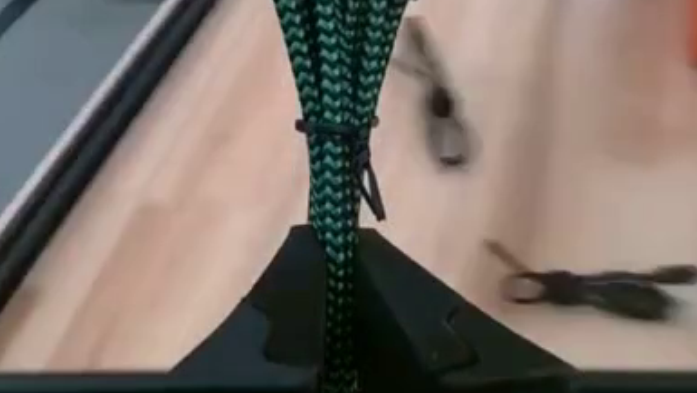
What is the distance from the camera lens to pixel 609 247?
373mm

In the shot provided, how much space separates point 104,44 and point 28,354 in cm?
144.1

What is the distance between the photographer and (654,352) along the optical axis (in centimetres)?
34.3

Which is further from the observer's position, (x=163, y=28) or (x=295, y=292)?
(x=163, y=28)

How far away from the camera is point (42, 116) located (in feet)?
4.68

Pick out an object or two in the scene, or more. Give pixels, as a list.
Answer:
- bundled green cable [334,42]

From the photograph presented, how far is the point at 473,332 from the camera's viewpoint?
7.0cm

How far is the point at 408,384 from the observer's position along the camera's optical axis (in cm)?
7.1

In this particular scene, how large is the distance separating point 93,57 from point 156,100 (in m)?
1.30

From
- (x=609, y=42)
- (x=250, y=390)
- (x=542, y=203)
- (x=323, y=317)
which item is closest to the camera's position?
(x=250, y=390)

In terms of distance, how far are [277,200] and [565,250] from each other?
6.97 inches

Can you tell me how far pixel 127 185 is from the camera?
36.9 centimetres

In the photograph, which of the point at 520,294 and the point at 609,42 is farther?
the point at 609,42

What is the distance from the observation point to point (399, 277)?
0.09 m

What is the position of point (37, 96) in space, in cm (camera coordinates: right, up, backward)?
(-82.3, 26.2, -145.4)

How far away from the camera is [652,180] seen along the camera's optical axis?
39.9 cm

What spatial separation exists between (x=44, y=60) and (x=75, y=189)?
1.39 meters

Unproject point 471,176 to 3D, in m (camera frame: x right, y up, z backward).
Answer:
(0.078, 0.014, -0.390)
